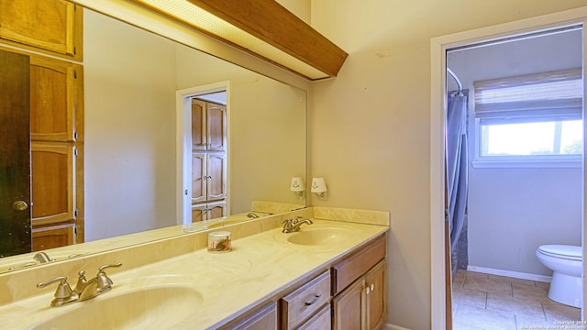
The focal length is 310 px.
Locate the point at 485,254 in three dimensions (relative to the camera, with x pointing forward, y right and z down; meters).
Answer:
(3.29, 2.06, 0.96)

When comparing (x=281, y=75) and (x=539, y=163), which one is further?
(x=539, y=163)

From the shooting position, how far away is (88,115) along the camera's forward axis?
1.19 metres

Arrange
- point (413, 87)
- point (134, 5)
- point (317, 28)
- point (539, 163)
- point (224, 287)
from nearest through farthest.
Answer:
point (224, 287), point (134, 5), point (413, 87), point (317, 28), point (539, 163)

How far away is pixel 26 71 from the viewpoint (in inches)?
39.9

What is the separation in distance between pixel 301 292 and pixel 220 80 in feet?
3.99

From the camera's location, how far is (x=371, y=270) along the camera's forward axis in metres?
1.84

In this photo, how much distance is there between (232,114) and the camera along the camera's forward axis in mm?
1898

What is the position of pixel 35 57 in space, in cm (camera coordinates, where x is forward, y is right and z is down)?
(105, -88, -37)

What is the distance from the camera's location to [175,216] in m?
1.50

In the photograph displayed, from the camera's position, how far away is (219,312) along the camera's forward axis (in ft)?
2.83

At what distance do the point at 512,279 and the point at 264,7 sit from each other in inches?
136

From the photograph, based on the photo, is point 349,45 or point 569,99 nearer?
point 349,45

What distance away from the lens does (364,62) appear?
2189mm

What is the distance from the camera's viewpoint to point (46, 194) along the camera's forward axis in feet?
3.58

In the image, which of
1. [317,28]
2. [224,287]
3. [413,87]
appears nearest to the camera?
[224,287]

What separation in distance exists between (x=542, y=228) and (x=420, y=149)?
207 cm

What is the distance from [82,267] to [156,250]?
0.93 feet

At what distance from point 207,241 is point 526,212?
3.19m

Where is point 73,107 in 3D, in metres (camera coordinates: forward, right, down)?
(1.15, -0.82, -0.21)

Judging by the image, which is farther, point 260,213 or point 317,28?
point 317,28

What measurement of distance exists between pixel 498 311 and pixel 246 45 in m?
2.78

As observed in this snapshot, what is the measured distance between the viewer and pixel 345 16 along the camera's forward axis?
2289 mm
